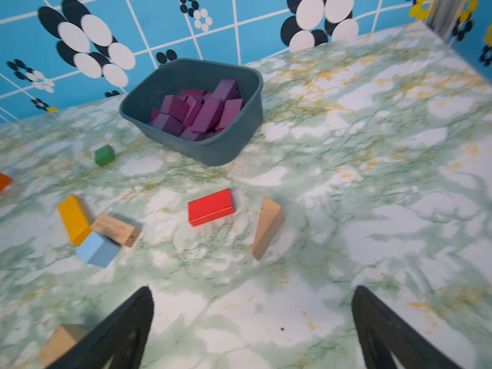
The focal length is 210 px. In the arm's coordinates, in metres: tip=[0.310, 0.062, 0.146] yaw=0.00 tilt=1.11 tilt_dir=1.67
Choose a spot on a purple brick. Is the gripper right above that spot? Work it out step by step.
Purple brick: at (166, 123)
Spot straight below the gripper: (274, 323)
Gap right in the picture ≈ -0.141 m
Gap up in the picture ≈ 0.232 m
Picture right, in the arm's axes = (cos(yaw), sin(yaw)) = (cos(0.00), sin(0.00)) = (1.000, 0.000)
Picture up, in the arm's axes = (-sin(yaw), cos(yaw)) = (0.000, 1.000)
Move = gap right * picture right + gap up * picture up = -0.141 * (1.000, 0.000) + 0.232 * (0.000, 1.000) = (-0.141, 0.232) m
New position = tip + move = (0.310, 0.062) + (-0.141, 0.232) = (0.169, 0.294) m
Length of the move = sqrt((-0.141)^2 + 0.232^2) = 0.271 m
Lined up (within 0.02 m)? 0.271 >= 0.02, so no
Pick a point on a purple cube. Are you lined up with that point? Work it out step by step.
Purple cube: at (174, 106)
Spot straight below the gripper: (274, 323)
Gap right in the picture ≈ -0.133 m
Gap up in the picture ≈ 0.263 m
Picture right, in the arm's axes = (cos(yaw), sin(yaw)) = (cos(0.00), sin(0.00)) = (1.000, 0.000)
Picture up, in the arm's axes = (-sin(yaw), cos(yaw)) = (0.000, 1.000)
Move = gap right * picture right + gap up * picture up = -0.133 * (1.000, 0.000) + 0.263 * (0.000, 1.000) = (-0.133, 0.263) m
New position = tip + move = (0.310, 0.062) + (-0.133, 0.263) = (0.177, 0.325) m
Length of the move = sqrt((-0.133)^2 + 0.263^2) = 0.295 m
Lined up (within 0.02 m)? 0.295 >= 0.02, so no
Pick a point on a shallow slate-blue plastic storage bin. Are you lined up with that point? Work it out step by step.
Shallow slate-blue plastic storage bin: at (180, 74)
Spot straight below the gripper: (274, 323)
Gap right in the picture ≈ -0.159 m
Gap up in the picture ≈ 0.393 m
Picture right, in the arm's axes = (cos(yaw), sin(yaw)) = (cos(0.00), sin(0.00)) = (1.000, 0.000)
Picture up, in the arm's axes = (-sin(yaw), cos(yaw)) = (0.000, 1.000)
Move = gap right * picture right + gap up * picture up = -0.159 * (1.000, 0.000) + 0.393 * (0.000, 1.000) = (-0.159, 0.393) m
New position = tip + move = (0.310, 0.062) + (-0.159, 0.393) = (0.151, 0.455) m
Length of the move = sqrt((-0.159)^2 + 0.393^2) = 0.424 m
Lined up (within 0.02 m)? 0.424 >= 0.02, so no
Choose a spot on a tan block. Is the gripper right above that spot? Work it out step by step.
Tan block: at (121, 232)
Spot straight below the gripper: (274, 323)
Gap right in the picture ≈ -0.202 m
Gap up in the picture ≈ 0.096 m
Picture right, in the arm's axes = (cos(yaw), sin(yaw)) = (cos(0.00), sin(0.00)) = (1.000, 0.000)
Picture up, in the arm's axes = (-sin(yaw), cos(yaw)) = (0.000, 1.000)
Move = gap right * picture right + gap up * picture up = -0.202 * (1.000, 0.000) + 0.096 * (0.000, 1.000) = (-0.202, 0.096) m
New position = tip + move = (0.310, 0.062) + (-0.202, 0.096) = (0.108, 0.158) m
Length of the move = sqrt((-0.202)^2 + 0.096^2) = 0.224 m
Lined up (within 0.02 m)? 0.224 >= 0.02, so no
